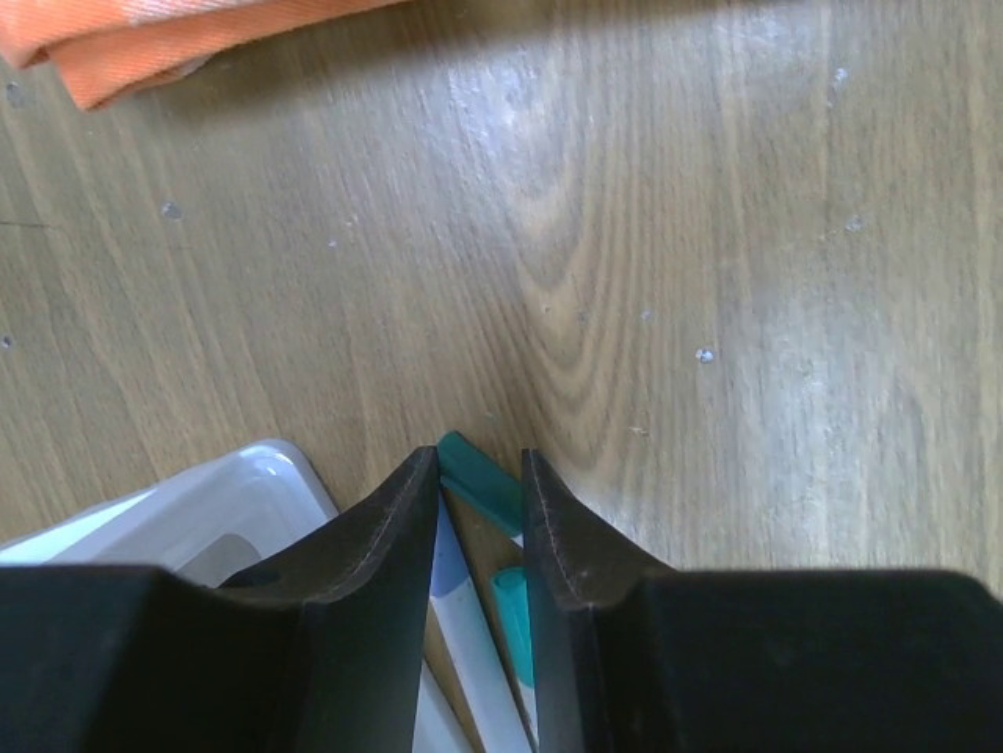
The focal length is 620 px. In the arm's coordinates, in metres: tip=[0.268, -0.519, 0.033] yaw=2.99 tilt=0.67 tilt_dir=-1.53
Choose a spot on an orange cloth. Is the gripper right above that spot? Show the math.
Orange cloth: pixel (113, 47)
Going straight down, the gripper lands at: (488, 445)
Offset right in the image ~ -0.065 m
Offset up in the image ~ 0.089 m
Image right, in the arm's axes = (cos(yaw), sin(yaw)) = (cos(2.99), sin(2.99)) = (-0.989, 0.151)
Image up, in the arm's axes = (-sin(yaw), cos(yaw)) = (-0.151, -0.989)
Move = offset right * image right + offset up * image up = -0.065 * (-0.989, 0.151) + 0.089 * (-0.151, -0.989) = (0.051, -0.098) m
Target = tip + move = (0.268, -0.519) + (0.051, -0.098) = (0.319, -0.617) m
Distance to move = sqrt(0.051**2 + (-0.098)**2) = 0.110 m
Lined up (within 0.02 m)? 0.110 >= 0.02, so no
